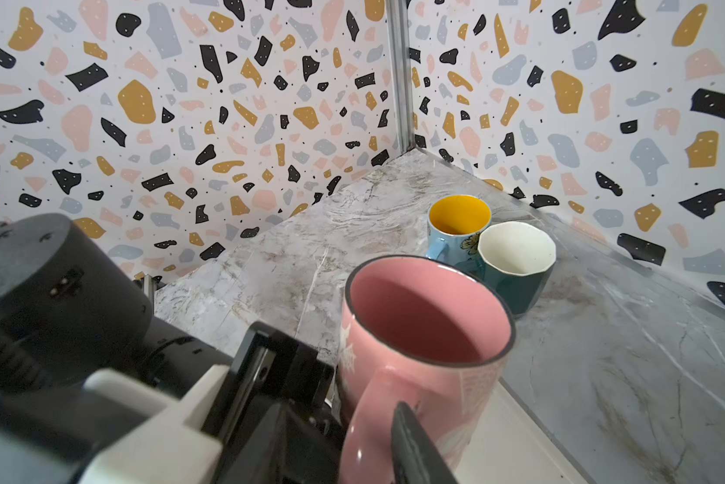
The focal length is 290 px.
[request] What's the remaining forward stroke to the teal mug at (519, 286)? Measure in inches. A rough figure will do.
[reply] About 9 inches along the axis.
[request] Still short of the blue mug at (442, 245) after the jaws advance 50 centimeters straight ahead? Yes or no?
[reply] No.
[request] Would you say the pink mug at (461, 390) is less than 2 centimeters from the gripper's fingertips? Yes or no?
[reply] No.
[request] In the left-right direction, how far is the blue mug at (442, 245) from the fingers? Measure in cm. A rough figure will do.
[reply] It comes to 14 centimeters right.
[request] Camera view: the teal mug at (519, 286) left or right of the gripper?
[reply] Hmm, right.
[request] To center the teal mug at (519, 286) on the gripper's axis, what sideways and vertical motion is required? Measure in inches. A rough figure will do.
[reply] It's 9 inches right and 4 inches down.
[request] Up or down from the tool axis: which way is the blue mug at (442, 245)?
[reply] The gripper should go down.
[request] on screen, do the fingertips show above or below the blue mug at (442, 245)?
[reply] The fingertips appear below the blue mug at (442, 245) in the camera image.
